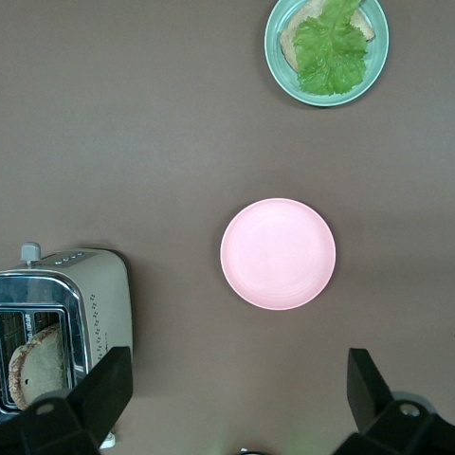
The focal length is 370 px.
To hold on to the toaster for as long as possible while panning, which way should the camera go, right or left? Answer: Left
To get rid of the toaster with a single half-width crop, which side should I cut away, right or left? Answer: Left
